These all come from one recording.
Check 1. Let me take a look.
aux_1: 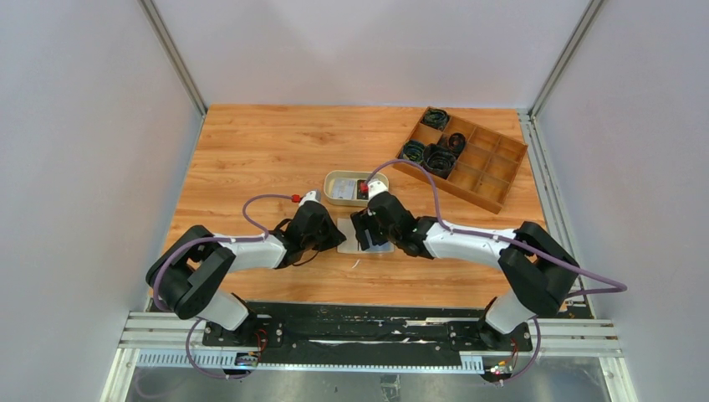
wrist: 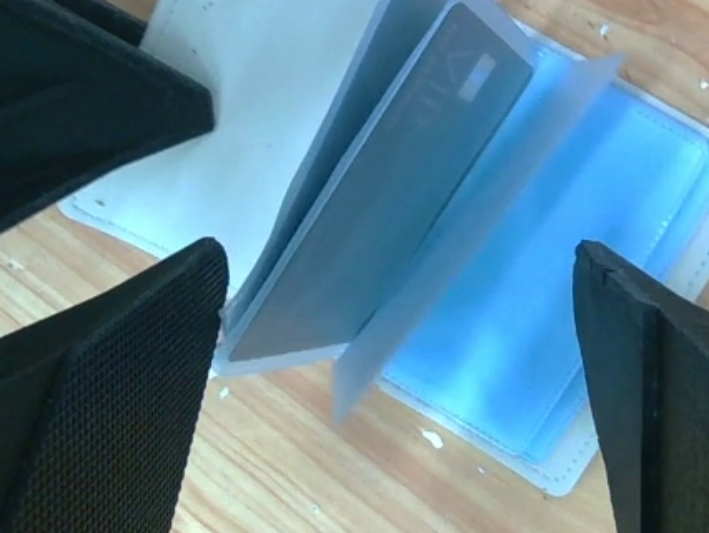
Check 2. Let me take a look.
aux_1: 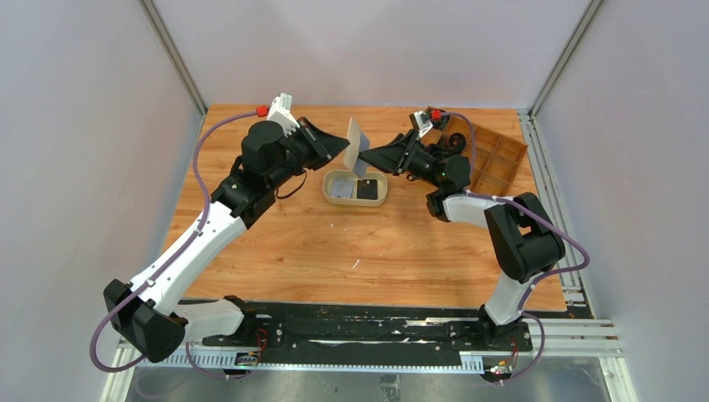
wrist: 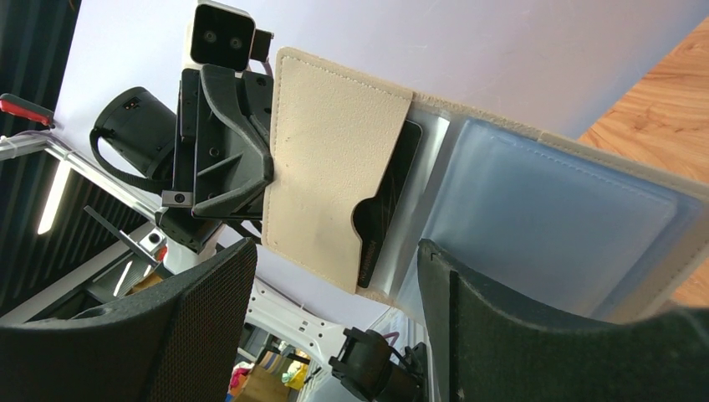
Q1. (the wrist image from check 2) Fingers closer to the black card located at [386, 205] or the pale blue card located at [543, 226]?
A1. the black card

